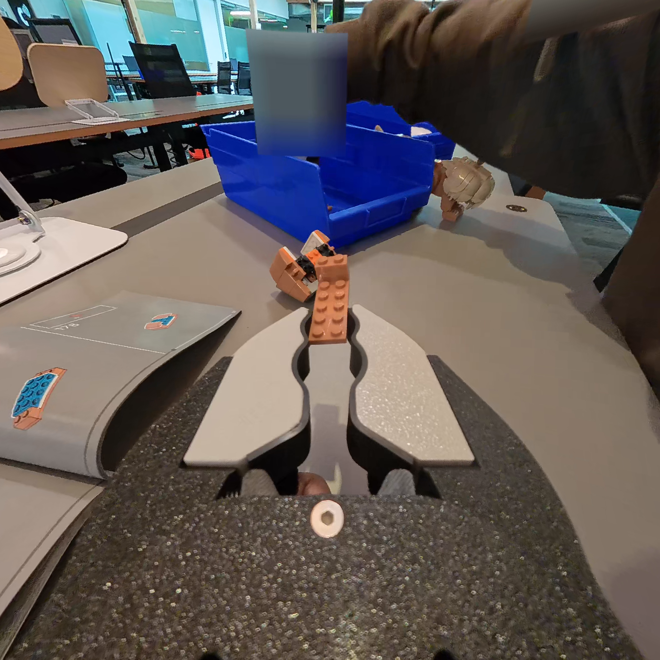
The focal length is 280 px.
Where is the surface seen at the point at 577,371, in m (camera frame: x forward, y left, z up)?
(0.229, -0.205, -0.034)

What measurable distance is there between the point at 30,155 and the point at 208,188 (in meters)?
1.465

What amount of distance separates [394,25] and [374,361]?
420 mm

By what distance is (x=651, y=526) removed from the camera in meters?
0.151

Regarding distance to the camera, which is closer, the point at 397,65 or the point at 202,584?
the point at 202,584

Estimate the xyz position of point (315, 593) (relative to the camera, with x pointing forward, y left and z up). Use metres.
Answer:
(0.041, 0.002, -0.039)

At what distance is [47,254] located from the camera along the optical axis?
0.323m

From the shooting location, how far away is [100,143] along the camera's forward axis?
1.465 metres

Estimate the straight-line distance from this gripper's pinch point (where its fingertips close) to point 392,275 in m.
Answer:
0.201

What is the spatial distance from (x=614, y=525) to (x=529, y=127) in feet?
1.316

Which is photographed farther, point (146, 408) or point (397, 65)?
point (397, 65)

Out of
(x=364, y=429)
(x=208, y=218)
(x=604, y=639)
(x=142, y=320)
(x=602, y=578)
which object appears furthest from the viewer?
(x=208, y=218)

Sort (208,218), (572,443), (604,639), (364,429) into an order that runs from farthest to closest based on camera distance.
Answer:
(208,218) > (572,443) > (364,429) > (604,639)

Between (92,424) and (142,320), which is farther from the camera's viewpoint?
(142,320)

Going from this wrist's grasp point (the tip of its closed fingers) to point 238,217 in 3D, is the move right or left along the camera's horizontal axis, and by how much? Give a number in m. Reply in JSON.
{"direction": "left", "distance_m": 0.142}

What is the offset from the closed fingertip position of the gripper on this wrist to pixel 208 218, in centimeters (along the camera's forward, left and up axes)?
(27.8, 18.4, 16.0)

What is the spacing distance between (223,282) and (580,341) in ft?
1.164

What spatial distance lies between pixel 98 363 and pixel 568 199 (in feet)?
14.356

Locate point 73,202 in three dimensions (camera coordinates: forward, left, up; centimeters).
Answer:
(44.5, 41.3, 20.5)

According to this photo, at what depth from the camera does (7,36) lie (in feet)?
0.997

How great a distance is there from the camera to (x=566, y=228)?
99.21 inches

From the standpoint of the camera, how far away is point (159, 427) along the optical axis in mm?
71

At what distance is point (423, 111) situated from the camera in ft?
1.215

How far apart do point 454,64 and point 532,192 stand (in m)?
1.422

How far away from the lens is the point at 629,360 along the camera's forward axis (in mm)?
239

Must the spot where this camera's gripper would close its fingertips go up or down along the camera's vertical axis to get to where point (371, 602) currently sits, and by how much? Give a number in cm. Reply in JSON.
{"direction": "down", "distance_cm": 4.9}

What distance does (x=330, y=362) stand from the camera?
8.92 inches
